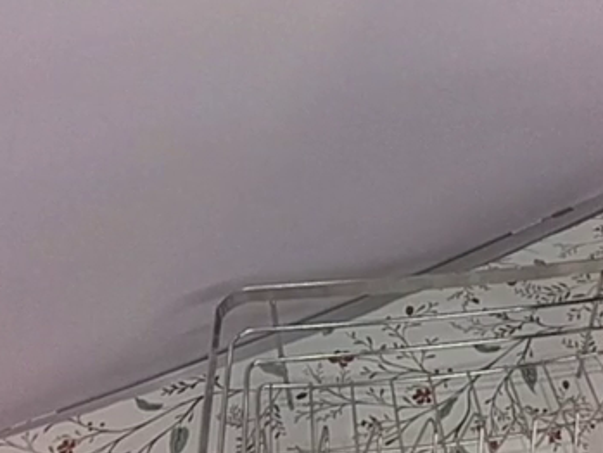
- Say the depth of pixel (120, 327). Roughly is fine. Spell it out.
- forty-five centimetres
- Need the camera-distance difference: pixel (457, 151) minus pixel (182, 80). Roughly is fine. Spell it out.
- fourteen centimetres
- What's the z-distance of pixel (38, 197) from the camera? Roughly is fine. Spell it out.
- thirty-seven centimetres
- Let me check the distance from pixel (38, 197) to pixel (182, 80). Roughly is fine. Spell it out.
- twelve centimetres
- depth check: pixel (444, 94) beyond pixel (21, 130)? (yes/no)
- yes
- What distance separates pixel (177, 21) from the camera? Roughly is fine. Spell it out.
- thirty-four centimetres
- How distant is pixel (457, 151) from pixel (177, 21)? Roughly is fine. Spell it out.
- twenty-eight centimetres
